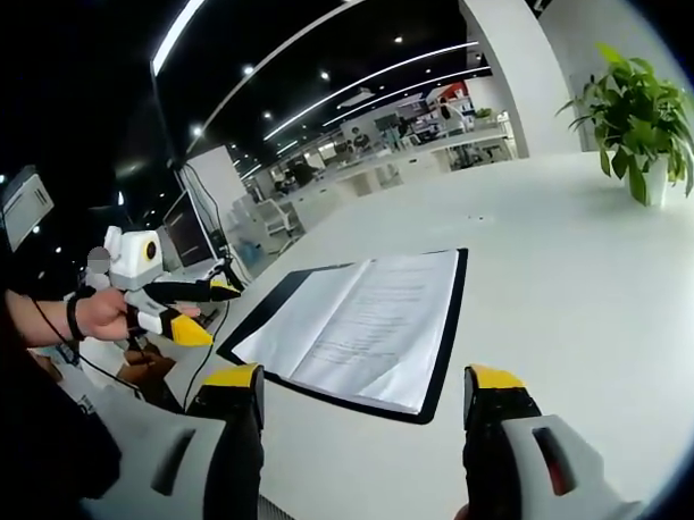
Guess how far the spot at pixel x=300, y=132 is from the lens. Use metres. Approx. 4.96 m.
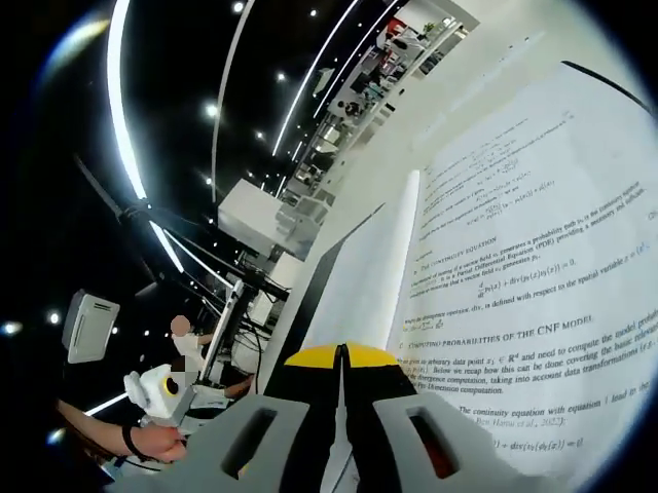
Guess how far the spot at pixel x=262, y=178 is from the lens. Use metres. Approx. 4.85 m.
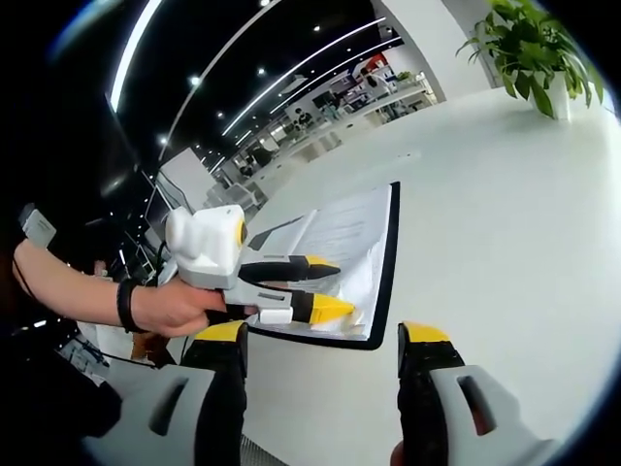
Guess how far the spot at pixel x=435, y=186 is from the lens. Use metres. Approx. 0.30 m.
